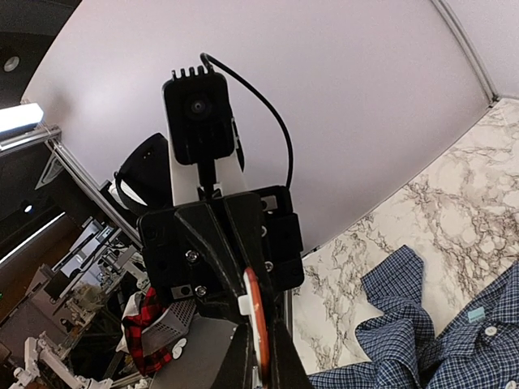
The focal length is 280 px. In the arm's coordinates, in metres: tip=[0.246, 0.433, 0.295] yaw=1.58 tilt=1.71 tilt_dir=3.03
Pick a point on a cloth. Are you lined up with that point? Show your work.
Cloth: at (469, 362)
Spot straight below the gripper: (255, 334)
Offset right in the picture ≈ 0.070 m
Offset up in the picture ≈ 0.037 m (measured in the arm's xy plane; from this camera angle, the point appears below the landing spot)
Picture right, in the arm's axes = (cos(yaw), sin(yaw)) = (cos(1.58), sin(1.58)) = (-0.009, 1.000)
Picture up, in the arm's axes = (-sin(yaw), cos(yaw)) = (-1.000, -0.009)
Move = offset right × picture right + offset up × picture up = 0.070 × (-0.009, 1.000) + 0.037 × (-1.000, -0.009) = (-0.038, 0.070) m
Goal = tip + move = (0.246, 0.433) + (-0.038, 0.070) = (0.208, 0.503) m
Length of the move = √((-0.038)² + 0.070²) = 0.080 m
Lined up (within 0.02 m)? 0.080 ≥ 0.02, so no
